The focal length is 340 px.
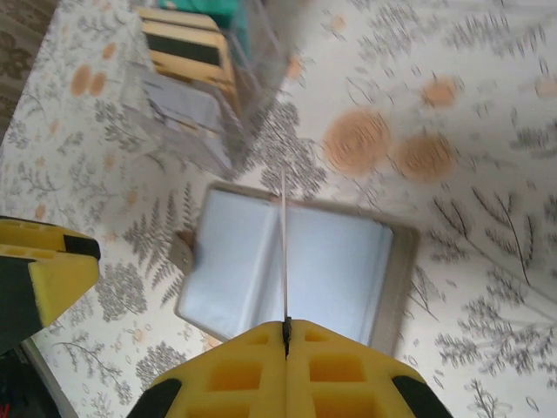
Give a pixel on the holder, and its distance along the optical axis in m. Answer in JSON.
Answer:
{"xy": [339, 270], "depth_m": 0.193}

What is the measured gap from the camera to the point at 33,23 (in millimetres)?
503

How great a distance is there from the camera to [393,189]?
19.3 cm

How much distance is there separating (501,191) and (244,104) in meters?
0.16

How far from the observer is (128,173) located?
321 millimetres

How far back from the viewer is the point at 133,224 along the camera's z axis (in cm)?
30.4

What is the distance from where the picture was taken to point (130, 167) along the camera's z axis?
0.32 meters

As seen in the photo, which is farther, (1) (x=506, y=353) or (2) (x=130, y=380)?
(2) (x=130, y=380)

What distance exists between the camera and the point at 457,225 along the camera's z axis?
17.4 cm

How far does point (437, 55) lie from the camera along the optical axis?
193 millimetres

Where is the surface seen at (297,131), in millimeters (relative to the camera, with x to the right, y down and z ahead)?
(11, -53, 233)

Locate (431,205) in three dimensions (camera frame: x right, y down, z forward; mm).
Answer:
(81, -2, 182)

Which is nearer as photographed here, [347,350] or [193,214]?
[347,350]

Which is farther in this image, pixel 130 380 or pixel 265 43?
pixel 130 380

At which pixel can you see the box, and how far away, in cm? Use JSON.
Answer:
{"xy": [200, 113], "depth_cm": 22.6}

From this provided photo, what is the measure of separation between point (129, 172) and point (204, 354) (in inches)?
11.27

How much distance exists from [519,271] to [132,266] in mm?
279

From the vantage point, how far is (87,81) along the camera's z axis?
0.39m

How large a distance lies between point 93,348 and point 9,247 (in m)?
0.17
